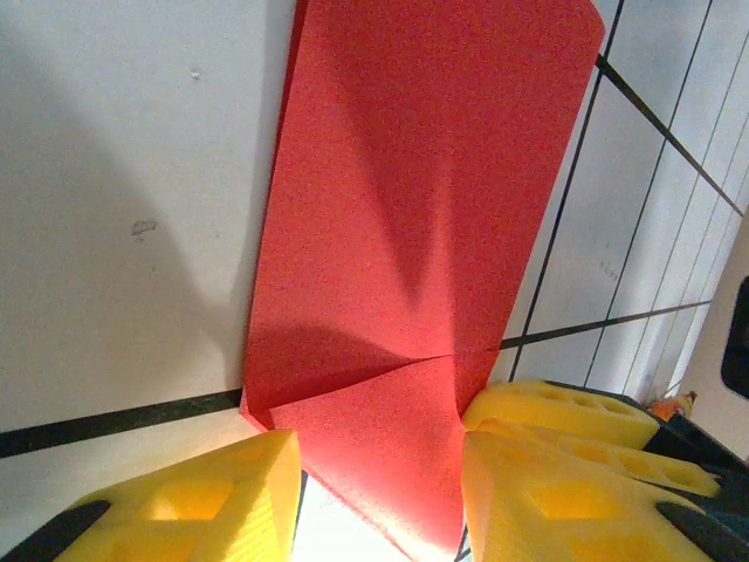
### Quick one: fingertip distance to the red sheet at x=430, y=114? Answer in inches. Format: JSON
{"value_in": 2.9}

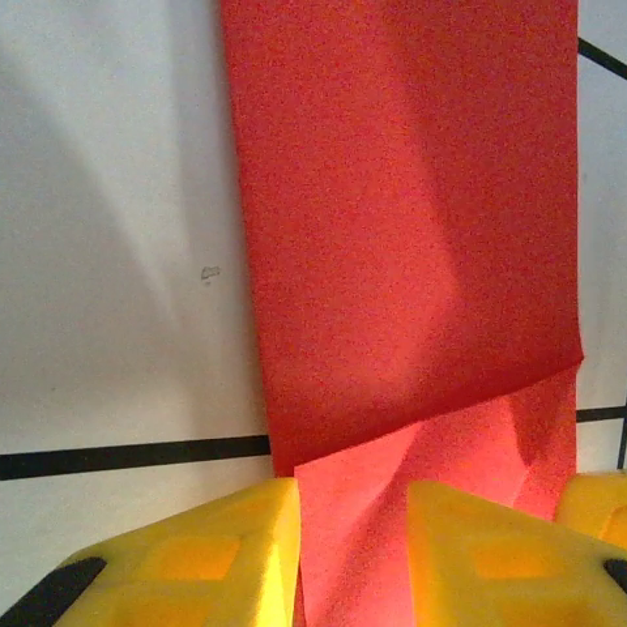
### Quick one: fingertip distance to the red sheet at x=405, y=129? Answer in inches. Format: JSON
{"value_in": 2.9}

